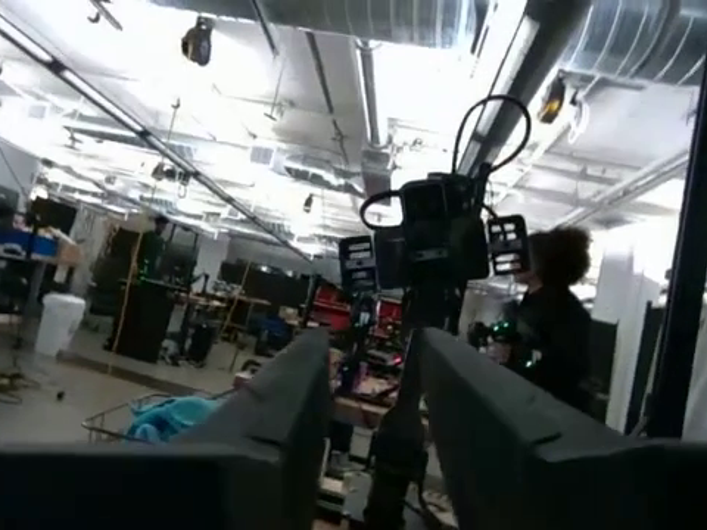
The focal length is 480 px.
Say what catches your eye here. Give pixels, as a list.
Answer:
- person [553,308]

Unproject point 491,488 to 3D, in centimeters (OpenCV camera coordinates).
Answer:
(2.1, 3.3, 7.1)

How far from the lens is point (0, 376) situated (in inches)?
121.78

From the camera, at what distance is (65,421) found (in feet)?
8.986

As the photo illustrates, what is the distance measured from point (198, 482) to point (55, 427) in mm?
3211

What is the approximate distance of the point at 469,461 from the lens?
7.9cm

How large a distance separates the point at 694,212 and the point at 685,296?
0.119 metres

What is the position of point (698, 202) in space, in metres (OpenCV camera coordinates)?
(0.484, -0.088, 0.681)

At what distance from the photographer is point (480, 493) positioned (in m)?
0.075

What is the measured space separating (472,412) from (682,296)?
0.757m

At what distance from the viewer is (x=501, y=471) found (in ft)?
0.223

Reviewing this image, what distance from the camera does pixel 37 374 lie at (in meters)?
3.326

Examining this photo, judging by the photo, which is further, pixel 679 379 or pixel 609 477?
pixel 679 379

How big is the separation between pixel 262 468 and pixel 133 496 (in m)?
0.016

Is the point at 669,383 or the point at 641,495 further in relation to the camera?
the point at 669,383

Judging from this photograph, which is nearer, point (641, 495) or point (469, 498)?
point (641, 495)

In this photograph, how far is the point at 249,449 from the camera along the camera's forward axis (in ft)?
0.183

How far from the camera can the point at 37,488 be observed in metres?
0.034
